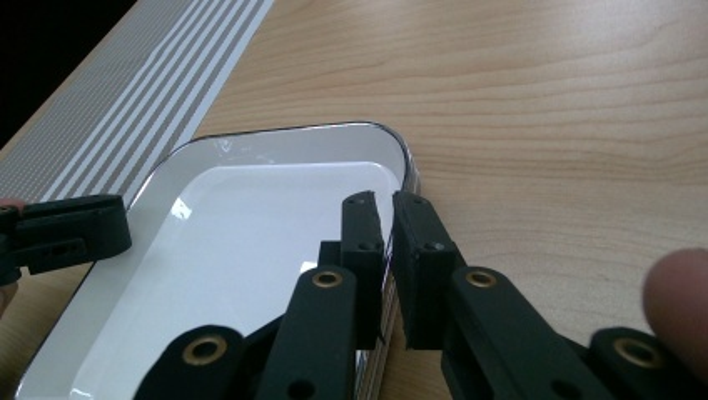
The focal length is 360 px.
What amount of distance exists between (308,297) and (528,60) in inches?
6.74

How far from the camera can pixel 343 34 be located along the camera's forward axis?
258 millimetres

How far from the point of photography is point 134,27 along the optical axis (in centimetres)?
47.1

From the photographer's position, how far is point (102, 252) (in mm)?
171

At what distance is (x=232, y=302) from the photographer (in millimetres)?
158

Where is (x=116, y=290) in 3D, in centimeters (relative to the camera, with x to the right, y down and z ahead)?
(-12.3, 4.7, 18.7)

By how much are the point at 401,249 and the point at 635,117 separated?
122mm

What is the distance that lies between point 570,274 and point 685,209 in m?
0.042

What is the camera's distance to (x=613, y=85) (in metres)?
0.152

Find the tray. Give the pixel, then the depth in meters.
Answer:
[251,225], 0.181 meters

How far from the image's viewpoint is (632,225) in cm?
12.1

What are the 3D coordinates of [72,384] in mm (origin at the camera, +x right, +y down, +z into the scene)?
(-131, 86, 168)

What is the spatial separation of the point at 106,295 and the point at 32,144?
0.320 metres

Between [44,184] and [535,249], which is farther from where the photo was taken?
[44,184]

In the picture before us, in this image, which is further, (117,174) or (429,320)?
(117,174)

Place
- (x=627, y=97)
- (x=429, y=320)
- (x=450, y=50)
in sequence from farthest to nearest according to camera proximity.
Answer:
(x=450, y=50)
(x=627, y=97)
(x=429, y=320)

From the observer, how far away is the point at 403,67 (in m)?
0.212

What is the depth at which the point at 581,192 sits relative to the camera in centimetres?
13.3
